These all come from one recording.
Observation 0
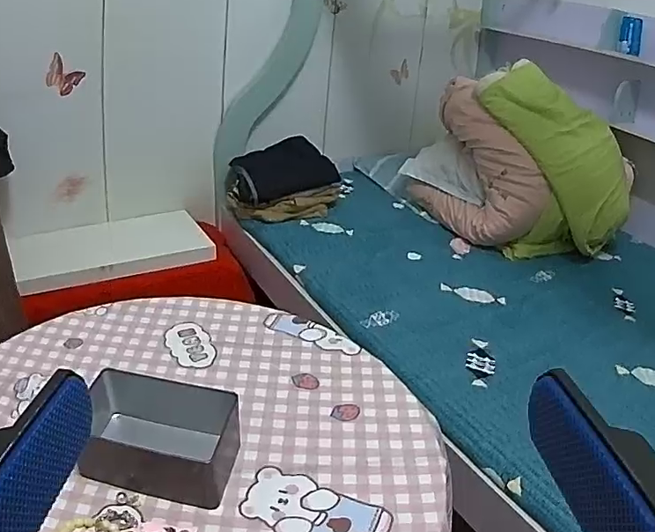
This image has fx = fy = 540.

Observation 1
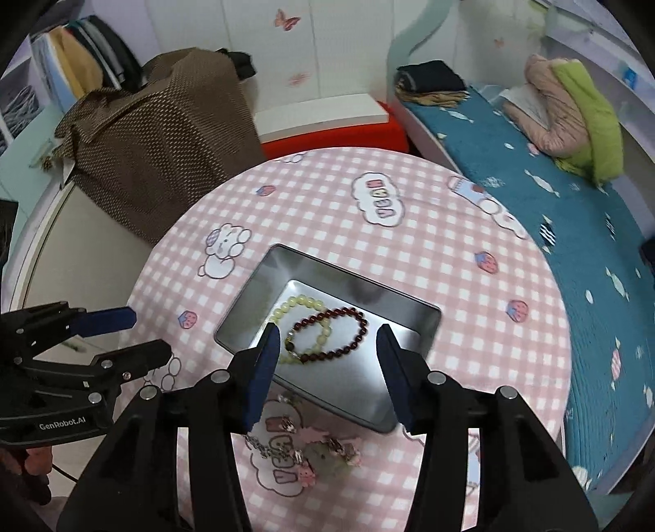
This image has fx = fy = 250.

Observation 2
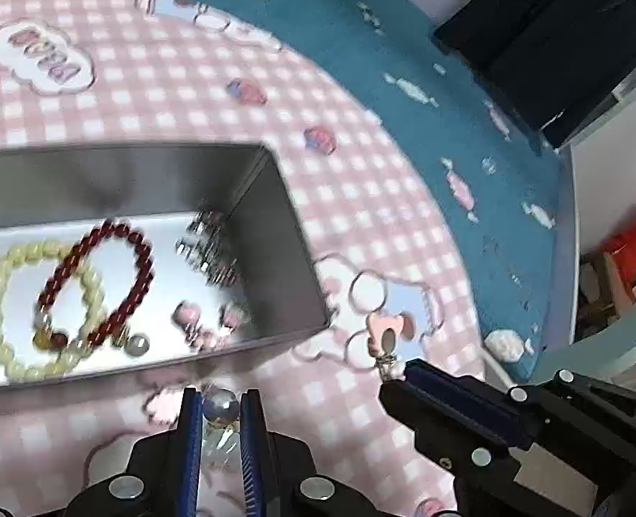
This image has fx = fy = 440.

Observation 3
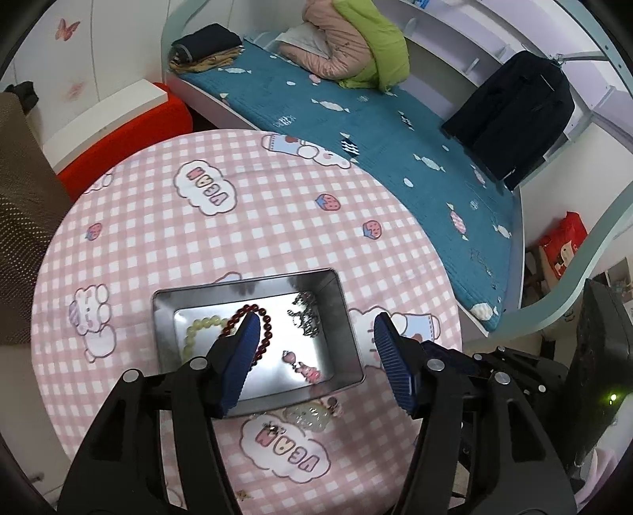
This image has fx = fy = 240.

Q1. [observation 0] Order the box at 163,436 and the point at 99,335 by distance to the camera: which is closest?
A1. box at 163,436

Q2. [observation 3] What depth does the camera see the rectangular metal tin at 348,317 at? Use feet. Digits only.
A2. 0.6

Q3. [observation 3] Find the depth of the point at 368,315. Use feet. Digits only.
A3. 0.8

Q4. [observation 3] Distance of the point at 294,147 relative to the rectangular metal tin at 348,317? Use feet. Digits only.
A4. 0.8

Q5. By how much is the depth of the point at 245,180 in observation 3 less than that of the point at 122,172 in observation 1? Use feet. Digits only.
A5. 0.8

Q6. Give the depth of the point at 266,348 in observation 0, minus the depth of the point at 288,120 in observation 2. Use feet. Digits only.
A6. 1.1

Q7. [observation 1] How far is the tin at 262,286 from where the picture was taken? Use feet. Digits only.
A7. 0.7

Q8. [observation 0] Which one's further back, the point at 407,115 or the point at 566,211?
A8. point at 407,115

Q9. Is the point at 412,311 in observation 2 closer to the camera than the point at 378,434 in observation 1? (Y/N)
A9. N

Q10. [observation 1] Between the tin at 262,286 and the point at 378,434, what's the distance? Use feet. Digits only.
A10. 0.5

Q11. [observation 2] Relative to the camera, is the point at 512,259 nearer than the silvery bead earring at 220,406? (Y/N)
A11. N

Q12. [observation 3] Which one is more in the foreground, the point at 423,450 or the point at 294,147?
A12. point at 423,450

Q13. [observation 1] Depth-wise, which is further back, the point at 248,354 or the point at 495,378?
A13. point at 495,378

